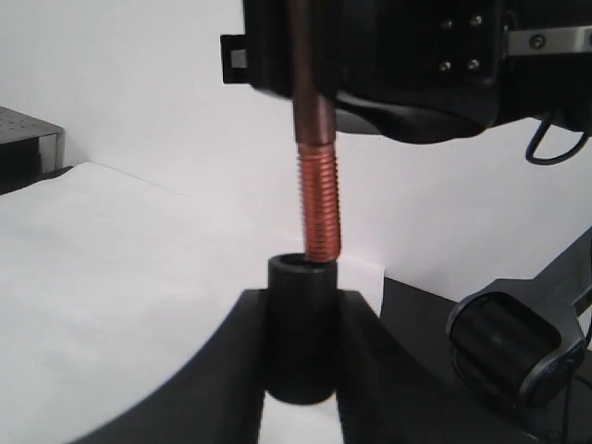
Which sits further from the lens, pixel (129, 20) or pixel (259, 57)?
The farther one is pixel (129, 20).

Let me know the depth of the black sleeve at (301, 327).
It's roughly 0.105 m from the lens.

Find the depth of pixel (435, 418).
0.065 m, roughly.

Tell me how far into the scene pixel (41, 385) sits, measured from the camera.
Around 0.436 m.

